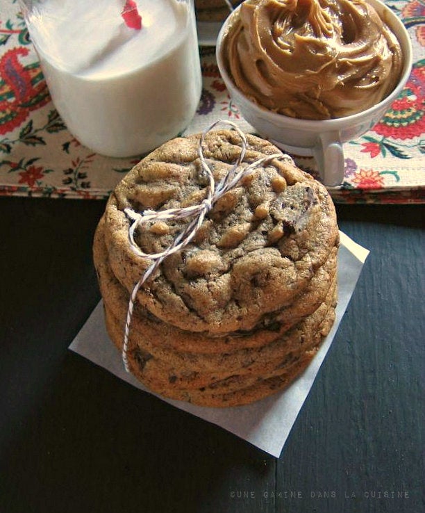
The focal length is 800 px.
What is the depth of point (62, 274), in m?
0.400
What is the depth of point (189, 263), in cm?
31.0
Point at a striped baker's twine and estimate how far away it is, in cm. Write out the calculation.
Position in the image: (182, 214)
Edge pixels: (122, 360), (245, 137)
Size in the image = √((245 − 122)² + (360 − 137)²) = 255 px
Real size ≈ 10.0 cm
Depth = focal length × real size / size in the image = 800 × 10.0 / 255 = 31.4 cm
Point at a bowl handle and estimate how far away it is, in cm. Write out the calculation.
Position in the image: (330, 158)
Edge pixels: (326, 132), (332, 186)
Size in the image = √((332 − 326)² + (186 − 132)²) = 54 px
Real size ≈ 2.6 cm
Depth = focal length × real size / size in the image = 800 × 2.6 / 54 = 38.5 cm
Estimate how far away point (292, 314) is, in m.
0.314
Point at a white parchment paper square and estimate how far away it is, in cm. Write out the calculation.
Position in the image: (263, 411)
Edge pixels: (71, 349), (326, 353)
Size in the image = √((326 − 71)² + (353 − 349)²) = 255 px
Real size ≈ 11.3 cm
Depth = focal length × real size / size in the image = 800 × 11.3 / 255 = 35.5 cm
